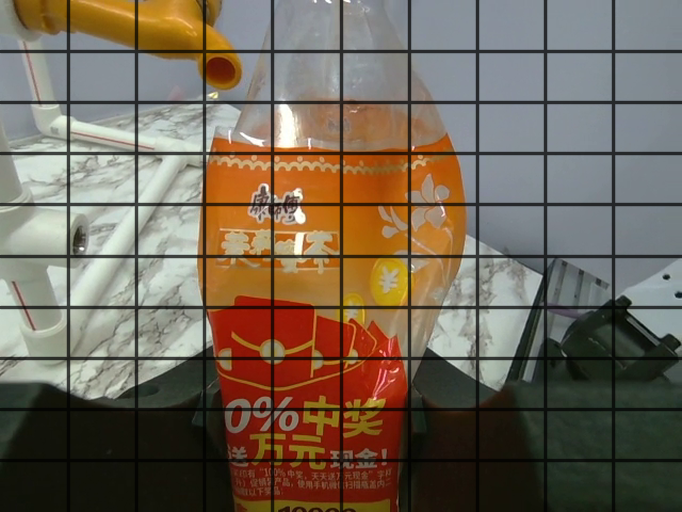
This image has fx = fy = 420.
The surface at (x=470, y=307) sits 56.4 cm from the camera.
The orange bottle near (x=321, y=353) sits 7.3 cm from the camera.
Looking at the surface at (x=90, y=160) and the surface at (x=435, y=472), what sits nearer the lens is the surface at (x=435, y=472).
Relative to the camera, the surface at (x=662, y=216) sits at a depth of 58.8 cm.
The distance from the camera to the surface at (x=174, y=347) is 40.6 cm.
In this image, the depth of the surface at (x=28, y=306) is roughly 30.7 cm.
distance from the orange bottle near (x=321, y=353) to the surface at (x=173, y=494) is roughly 3.1 cm
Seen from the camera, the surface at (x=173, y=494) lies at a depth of 6.3 cm.
